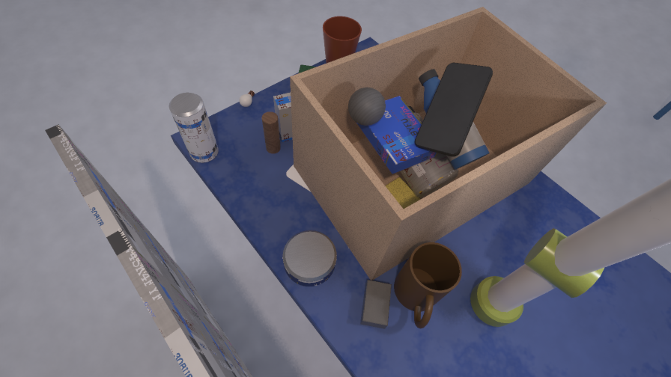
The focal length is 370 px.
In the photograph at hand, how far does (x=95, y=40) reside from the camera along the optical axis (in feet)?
5.823

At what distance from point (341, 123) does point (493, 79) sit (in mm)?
291

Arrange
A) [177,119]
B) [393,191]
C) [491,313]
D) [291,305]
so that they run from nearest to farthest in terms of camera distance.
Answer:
1. [491,313]
2. [177,119]
3. [393,191]
4. [291,305]

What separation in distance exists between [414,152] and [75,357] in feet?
3.779

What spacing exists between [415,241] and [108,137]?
4.666 feet

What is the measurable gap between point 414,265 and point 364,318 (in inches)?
4.80

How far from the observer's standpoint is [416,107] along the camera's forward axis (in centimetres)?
77.0

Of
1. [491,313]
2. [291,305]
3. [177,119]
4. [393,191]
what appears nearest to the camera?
[491,313]

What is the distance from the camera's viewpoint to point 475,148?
0.569 m

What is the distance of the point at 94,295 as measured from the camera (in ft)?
3.819

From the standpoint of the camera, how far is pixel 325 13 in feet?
6.610

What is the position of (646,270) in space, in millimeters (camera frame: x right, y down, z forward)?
(544, 143, 644)

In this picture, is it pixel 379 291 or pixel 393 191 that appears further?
pixel 393 191

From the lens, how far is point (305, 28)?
1935 mm

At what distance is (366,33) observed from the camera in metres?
1.952

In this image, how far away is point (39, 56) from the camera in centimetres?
169.1

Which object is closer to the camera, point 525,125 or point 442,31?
point 442,31

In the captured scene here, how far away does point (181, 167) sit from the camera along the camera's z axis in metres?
1.435

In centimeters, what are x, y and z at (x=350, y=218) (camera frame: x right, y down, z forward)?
(2.2, 4.6, 55.7)

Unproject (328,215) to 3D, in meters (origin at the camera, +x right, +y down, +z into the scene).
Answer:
(-0.013, 0.048, 0.648)

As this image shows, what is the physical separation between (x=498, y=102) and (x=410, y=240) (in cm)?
35.2

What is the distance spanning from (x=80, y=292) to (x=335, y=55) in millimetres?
1077

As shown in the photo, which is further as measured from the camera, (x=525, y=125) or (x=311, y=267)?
(x=525, y=125)
